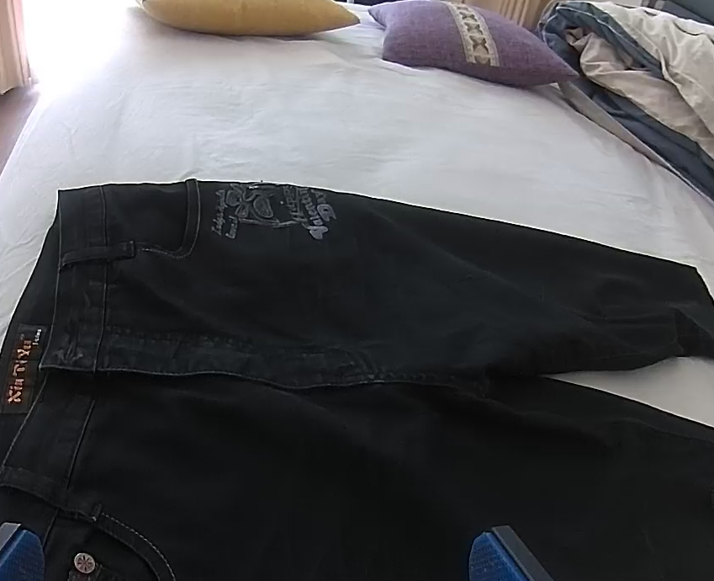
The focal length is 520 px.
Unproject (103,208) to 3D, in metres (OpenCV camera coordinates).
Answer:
(-0.224, -0.081, 0.433)

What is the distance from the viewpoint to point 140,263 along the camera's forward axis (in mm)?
390

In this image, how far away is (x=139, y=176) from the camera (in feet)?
1.596

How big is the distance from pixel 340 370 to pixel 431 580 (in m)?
0.149

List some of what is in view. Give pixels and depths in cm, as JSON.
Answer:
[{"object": "white bed", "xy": [272, 109], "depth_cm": 65.9}, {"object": "purple pillow", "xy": [473, 42], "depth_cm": 94.8}, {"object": "yellow pillow", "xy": [246, 0], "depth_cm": 88.3}]

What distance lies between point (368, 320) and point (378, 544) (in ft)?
0.561

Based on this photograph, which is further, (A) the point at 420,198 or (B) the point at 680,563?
(A) the point at 420,198

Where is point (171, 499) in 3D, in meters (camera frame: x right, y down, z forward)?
(-0.102, 0.115, 0.262)

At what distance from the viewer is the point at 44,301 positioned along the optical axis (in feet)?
1.126

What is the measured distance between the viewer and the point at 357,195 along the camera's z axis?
52.0cm

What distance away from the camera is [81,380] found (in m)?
0.302

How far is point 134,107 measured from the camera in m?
0.608

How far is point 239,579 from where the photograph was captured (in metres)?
0.238

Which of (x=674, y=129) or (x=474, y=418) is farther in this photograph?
(x=674, y=129)

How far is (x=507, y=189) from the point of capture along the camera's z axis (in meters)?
0.634

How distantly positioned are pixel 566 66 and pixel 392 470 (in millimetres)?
1012

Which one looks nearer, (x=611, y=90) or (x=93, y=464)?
(x=93, y=464)

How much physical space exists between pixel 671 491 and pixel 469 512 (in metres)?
0.191
